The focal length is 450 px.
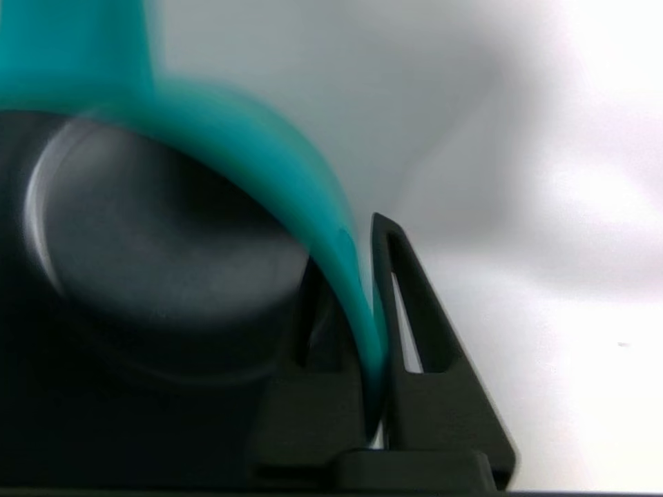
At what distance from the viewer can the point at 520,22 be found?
5.04 inches

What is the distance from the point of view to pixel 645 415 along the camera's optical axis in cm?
18.3

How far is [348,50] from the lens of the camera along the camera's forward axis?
13.6 cm

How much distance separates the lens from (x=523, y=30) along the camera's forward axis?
0.422 feet

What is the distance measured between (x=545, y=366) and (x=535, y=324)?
0.068ft

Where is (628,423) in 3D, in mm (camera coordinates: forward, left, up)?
(186, -121, -72)

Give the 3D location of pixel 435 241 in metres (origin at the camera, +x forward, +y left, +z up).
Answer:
(0.159, -0.036, 0.003)

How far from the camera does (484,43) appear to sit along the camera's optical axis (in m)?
0.131

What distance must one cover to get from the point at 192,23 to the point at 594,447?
0.227m

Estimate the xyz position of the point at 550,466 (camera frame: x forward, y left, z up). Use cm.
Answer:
(20.1, -9.7, -9.7)

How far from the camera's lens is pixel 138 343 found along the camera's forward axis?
11.7cm

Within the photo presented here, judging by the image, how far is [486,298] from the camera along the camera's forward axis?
16.7cm

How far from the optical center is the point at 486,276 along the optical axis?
16.3 centimetres

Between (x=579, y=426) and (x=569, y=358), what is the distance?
0.037 meters

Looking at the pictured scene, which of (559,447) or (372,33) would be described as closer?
(372,33)

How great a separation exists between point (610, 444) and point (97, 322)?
20.6cm

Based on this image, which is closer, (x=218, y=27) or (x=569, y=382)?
(x=218, y=27)

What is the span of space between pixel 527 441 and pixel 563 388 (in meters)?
0.032

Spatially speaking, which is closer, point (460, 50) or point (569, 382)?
point (460, 50)

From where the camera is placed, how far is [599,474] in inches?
7.85

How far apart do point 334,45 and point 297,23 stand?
0.042ft
